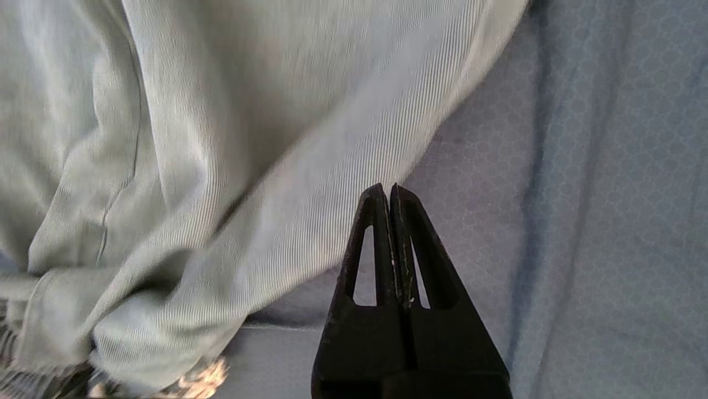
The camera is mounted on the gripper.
What's the distance from my viewpoint to the surface at (669,259)? (in centimeters)
roughly 17.4 centimetres
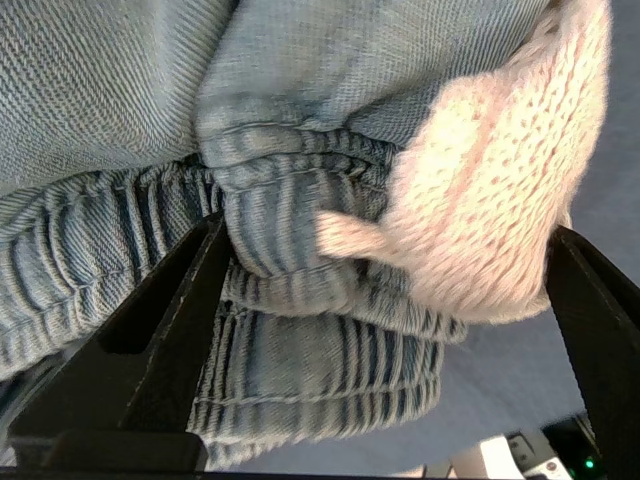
What's the distance from my viewpoint to the surface at (315,369)? (in centimeters)
roughly 12.4 centimetres
